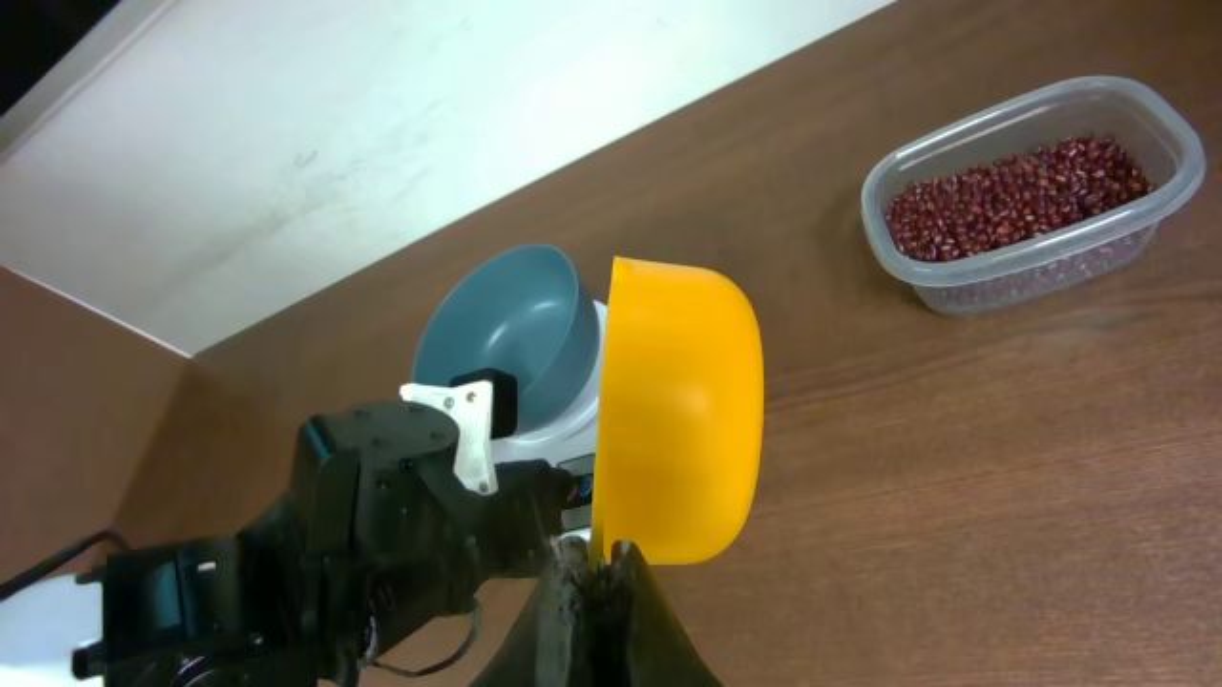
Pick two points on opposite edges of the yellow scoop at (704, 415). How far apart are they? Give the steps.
Actual size ≈ 2.8 cm
Edges: (600, 408), (762, 420)
Size in the image = √((762 - 600)² + (420 - 408)²) = 162 px
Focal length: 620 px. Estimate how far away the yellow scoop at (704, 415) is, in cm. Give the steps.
Depth = focal length · actual size / size in the image = 620 · 2.8 / 162 = 10.7 cm
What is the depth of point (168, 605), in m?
0.252
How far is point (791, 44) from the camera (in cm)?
65.4
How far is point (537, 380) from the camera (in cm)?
43.6
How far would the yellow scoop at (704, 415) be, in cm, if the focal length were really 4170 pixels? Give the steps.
Depth = focal length · actual size / size in the image = 4170 · 2.8 / 162 = 72.1 cm
